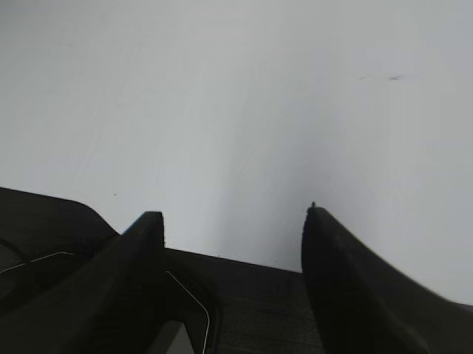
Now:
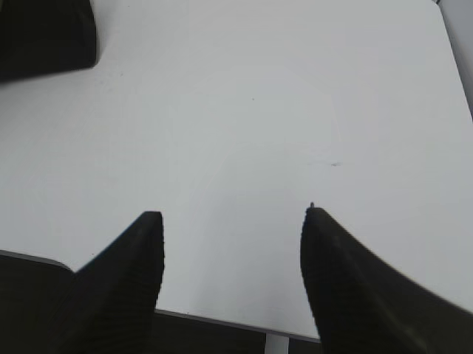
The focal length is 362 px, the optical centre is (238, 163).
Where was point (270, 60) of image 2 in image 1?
out of view
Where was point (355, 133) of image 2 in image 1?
[427, 30]
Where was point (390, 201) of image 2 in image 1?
[460, 127]
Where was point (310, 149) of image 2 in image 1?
[363, 57]
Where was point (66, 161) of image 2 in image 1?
[69, 84]
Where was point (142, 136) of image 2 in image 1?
[152, 48]
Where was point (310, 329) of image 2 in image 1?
hidden
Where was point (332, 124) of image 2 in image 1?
[398, 17]
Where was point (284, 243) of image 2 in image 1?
[323, 181]
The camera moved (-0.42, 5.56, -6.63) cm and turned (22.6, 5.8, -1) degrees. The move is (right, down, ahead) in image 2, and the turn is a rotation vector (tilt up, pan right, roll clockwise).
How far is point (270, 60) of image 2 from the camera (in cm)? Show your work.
In image 1: out of view, so can't triangulate
Depth by eye ~ 47.4 cm
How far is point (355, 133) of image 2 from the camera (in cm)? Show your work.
In image 1: (427, 30)
Lens distortion: small
With the camera's turn undone = (427, 30) rotated by (-22.6, -5.8, 1) degrees = (374, 183)
Disparity in y = 183 - 133 = 50 px
Pixels from centre = 183 - 163 = 20 px
Depth = (focal length * move down - pixels from centre * move ahead) / disparity = (362 * 5.56 - 20 * (-6.63)) / 50 = (2012.72 - (-132.6)) / 50 = 2145.32 / 50 = 42.9 cm
